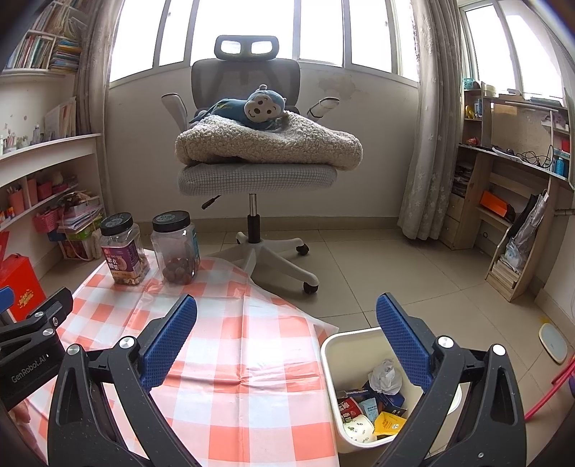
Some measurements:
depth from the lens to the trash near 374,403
The depth is 13.8 inches.

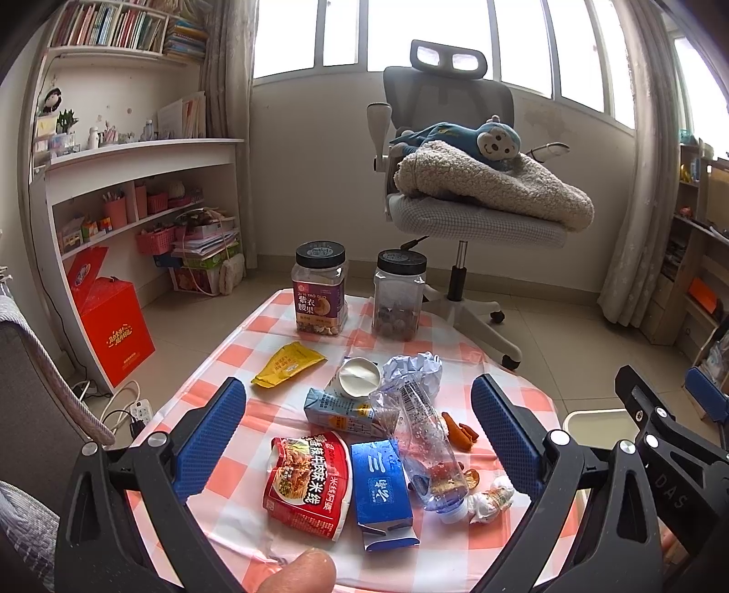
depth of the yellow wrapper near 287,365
The depth is 18.2 inches.

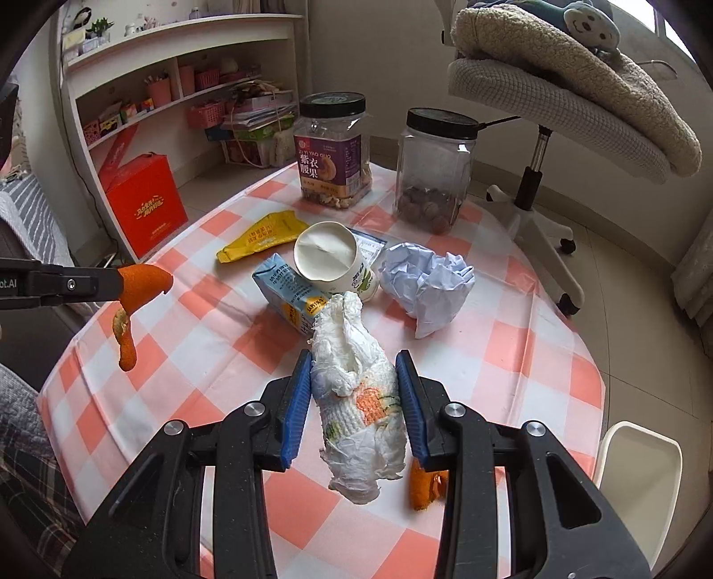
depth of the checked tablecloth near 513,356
The depth is 9.4 inches.

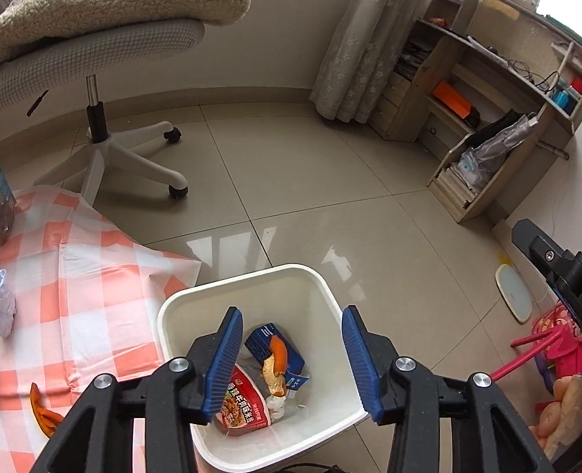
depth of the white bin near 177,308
The depth is 11.6 inches.

